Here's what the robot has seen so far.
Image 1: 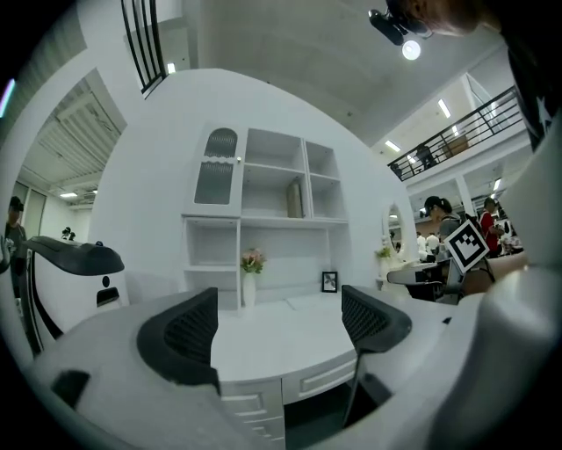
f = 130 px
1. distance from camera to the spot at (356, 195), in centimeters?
125.6 centimetres.
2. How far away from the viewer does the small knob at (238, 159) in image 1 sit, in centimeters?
68.5 centimetres.
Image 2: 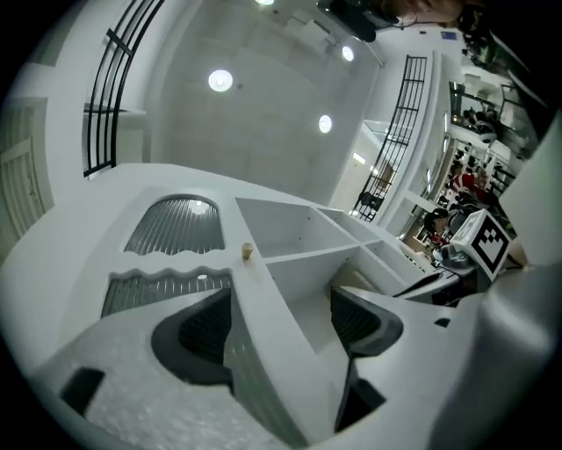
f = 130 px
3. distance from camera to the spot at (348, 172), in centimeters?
543.6 centimetres.
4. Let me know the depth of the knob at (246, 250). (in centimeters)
21.2 centimetres.
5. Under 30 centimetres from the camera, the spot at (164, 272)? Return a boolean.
True
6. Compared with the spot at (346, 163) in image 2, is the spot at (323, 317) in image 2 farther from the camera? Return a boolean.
False
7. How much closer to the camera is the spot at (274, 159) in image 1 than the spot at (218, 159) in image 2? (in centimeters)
282.9 centimetres.
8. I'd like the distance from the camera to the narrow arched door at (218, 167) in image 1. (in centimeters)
65.5 centimetres.
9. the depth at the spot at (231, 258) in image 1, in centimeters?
80.8 centimetres.
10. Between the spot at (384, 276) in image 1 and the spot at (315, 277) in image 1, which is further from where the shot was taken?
The spot at (384, 276) in image 1.
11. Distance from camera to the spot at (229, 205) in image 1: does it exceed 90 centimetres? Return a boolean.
False
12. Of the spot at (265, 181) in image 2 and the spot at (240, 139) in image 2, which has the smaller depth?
The spot at (240, 139) in image 2.
